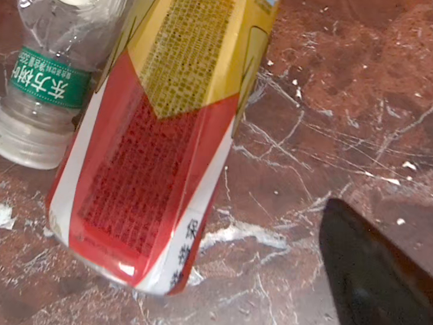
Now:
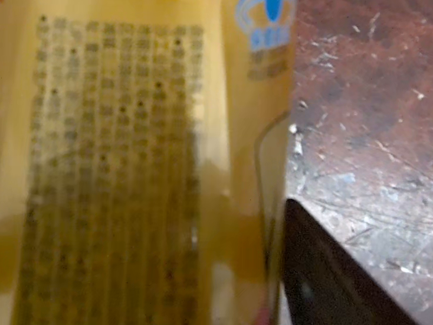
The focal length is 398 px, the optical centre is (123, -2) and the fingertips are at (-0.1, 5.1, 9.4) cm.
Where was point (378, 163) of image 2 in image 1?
[345, 105]
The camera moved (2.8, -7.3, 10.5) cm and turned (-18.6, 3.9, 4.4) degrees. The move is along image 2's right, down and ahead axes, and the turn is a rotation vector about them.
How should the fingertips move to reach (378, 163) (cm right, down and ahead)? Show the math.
In image 1: (345, 105)
Lens distortion: small
Corrected for the turn = (345, 105) rotated by (18.6, -3.9, -4.4) degrees = (308, -43)
Parallax in y = -43 - 163 = -206 px
Pixels from centre = -43 - (-2) = -41 px
Depth = (focal length * move down - pixels from centre * move ahead) / parallax = (398 * (-7.3) - (-41) * 10.5) / (-206) = (-2905.4 - (-430.5)) / (-206) = -2474.9 / (-206) = 12.0 cm
Right of the camera ≈ 7.7 cm
Down from the camera ≈ 4.7 cm
Offset = (right, down, depth) - fingertips = (7.7, 4.7, 12.0) - (-0.1, 5.1, 9.4) = (7.8, -0.4, 2.6) cm
Between the fingers? no
